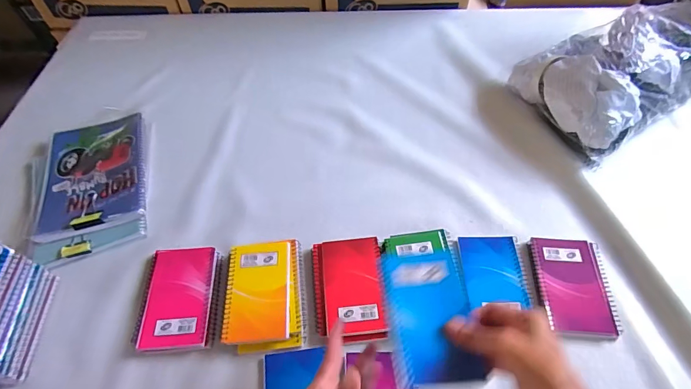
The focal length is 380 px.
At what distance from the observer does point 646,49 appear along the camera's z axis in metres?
0.602

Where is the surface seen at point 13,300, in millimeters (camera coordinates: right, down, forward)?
(-397, 127, 451)

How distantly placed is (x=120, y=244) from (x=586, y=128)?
0.743 meters

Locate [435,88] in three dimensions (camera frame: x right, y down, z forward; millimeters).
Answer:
(176, -207, 734)

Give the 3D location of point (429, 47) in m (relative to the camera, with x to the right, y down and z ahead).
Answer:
(0.179, -0.314, 0.807)

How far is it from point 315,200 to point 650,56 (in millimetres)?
578

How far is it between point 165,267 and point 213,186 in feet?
0.499

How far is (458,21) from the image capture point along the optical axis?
874 mm

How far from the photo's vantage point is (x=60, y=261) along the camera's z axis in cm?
53.3

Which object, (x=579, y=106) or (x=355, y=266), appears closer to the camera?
(x=355, y=266)

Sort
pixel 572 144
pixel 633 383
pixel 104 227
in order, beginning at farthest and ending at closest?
pixel 572 144 > pixel 104 227 > pixel 633 383

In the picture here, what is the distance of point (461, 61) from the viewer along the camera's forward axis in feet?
2.541

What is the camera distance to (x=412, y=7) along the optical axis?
910 millimetres

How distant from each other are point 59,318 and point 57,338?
0.027 metres

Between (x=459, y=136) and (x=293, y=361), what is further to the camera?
(x=459, y=136)

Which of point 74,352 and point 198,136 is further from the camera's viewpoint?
point 198,136

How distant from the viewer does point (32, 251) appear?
1.782ft

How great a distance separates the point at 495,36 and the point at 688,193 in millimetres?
480

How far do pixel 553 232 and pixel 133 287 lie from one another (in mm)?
614

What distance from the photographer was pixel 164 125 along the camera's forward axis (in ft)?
2.240

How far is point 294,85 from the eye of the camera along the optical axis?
0.750 m

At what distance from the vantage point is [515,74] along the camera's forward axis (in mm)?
700

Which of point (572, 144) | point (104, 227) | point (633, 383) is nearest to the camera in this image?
point (633, 383)
